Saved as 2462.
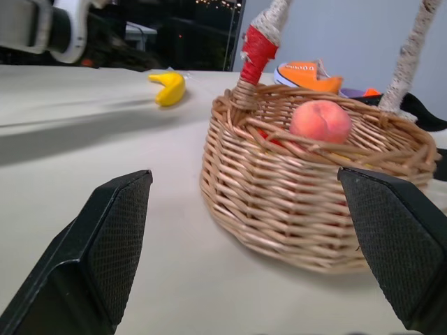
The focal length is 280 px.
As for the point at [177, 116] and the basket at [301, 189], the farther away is the point at [177, 116].
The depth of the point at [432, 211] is 7 centimetres.
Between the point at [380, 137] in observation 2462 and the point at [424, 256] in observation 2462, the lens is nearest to the point at [424, 256] in observation 2462.
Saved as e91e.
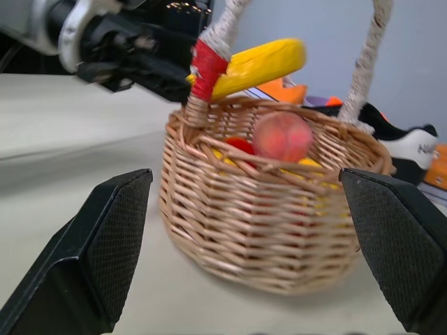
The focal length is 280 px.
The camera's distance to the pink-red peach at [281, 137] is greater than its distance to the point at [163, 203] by 4 centimetres.
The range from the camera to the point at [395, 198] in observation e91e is 7 centimetres.
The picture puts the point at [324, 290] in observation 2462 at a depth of 20 centimetres.
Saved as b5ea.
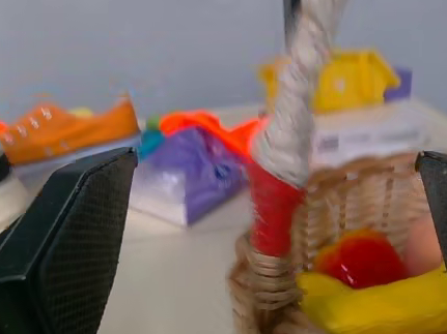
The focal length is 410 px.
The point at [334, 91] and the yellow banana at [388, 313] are 42 centimetres apart.
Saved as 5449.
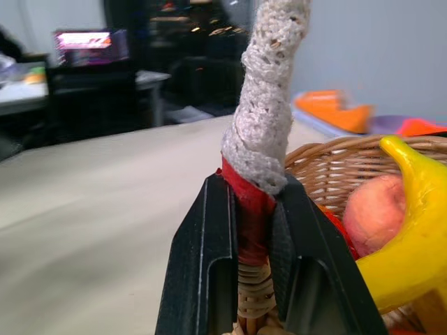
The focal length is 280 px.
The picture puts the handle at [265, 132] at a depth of 7 centimetres.
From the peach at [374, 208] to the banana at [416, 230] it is 5 centimetres.
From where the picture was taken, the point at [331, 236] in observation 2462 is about 18 centimetres away.
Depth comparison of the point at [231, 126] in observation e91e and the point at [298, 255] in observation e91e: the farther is the point at [231, 126] in observation e91e.
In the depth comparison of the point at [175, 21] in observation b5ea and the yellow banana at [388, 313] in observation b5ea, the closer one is the yellow banana at [388, 313] in observation b5ea.
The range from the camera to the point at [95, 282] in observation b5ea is 8 centimetres.
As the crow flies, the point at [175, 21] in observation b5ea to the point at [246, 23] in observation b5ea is 14 centimetres.
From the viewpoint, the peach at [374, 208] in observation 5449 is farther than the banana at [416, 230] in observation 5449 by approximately 4 centimetres.
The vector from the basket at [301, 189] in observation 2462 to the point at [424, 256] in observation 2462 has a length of 11 centimetres.
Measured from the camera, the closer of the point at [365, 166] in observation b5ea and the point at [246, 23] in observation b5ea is the point at [365, 166] in observation b5ea.
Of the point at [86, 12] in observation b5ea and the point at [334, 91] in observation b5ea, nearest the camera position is the point at [334, 91] in observation b5ea.
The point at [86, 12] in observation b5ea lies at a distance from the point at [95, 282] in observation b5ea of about 85 centimetres.
